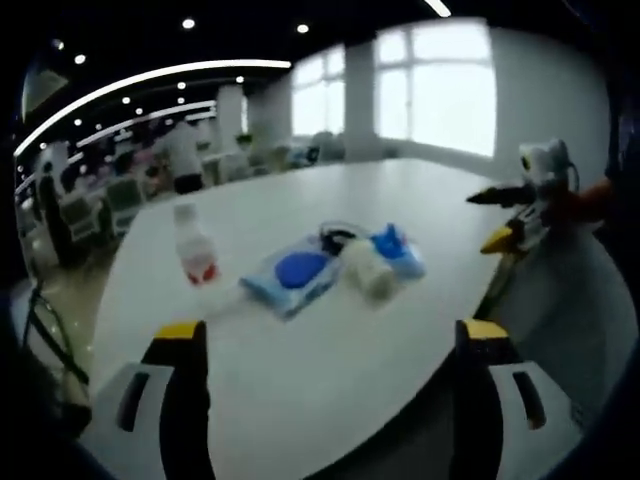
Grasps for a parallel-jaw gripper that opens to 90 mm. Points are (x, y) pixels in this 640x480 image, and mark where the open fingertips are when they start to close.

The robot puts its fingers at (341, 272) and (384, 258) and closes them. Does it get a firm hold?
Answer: Yes

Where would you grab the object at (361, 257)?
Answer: [[353, 284], [397, 271]]

